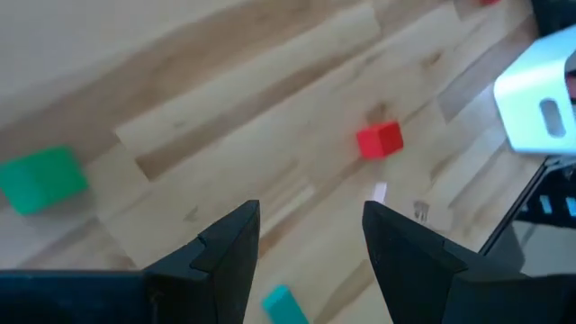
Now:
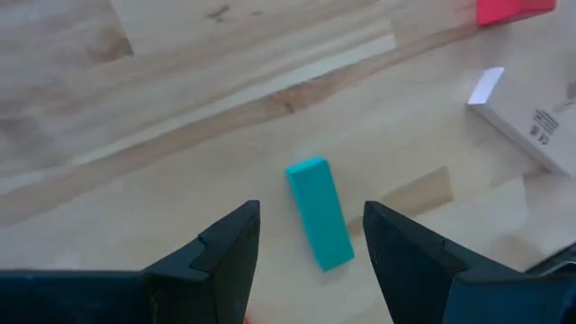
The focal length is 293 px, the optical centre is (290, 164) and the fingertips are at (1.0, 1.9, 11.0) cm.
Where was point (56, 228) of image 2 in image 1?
out of view
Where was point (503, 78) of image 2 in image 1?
[388, 187]
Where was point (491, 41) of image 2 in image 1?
[375, 168]
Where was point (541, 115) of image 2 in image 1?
[417, 202]
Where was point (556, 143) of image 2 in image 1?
[432, 216]
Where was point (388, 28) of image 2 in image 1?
[307, 181]
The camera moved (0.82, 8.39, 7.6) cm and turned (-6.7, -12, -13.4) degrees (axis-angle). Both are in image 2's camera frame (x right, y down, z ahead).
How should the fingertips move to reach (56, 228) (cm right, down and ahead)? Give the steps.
In image 1: out of view, so can't triangulate
Estimated depth: about 16.2 cm
Right of the camera: about -13.1 cm
Down from the camera: about 3.6 cm
Offset = (right, down, depth) - fingertips = (-13.1, 3.6, 16.2) - (1.0, 1.9, 11.0) = (-14.1, 1.7, 5.2) cm
Between the fingers? no
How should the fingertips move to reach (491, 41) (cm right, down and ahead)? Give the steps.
In image 1: (375, 168)
Lens distortion: small
Without the rotation = (375, 168) rotated by (6.7, 12, 13.4) degrees = (447, 162)
Shift in y = 162 - 41 = 121 px
Pixels from centre = 162 - 164 = -2 px
Depth = (focal length * move down - pixels from centre * move ahead) / shift = (293 * 8.39 - (-2) * 7.6) / 121 = (2458.27 - (-15.2)) / 121 = 2473.47 / 121 = 20.4 cm
Right of the camera: about 14.2 cm
Down from the camera: about -8.7 cm
Offset = (right, down, depth) - fingertips = (14.2, -8.7, 20.4) - (1.0, 1.9, 11.0) = (13.2, -10.6, 9.4) cm
Between the fingers? no
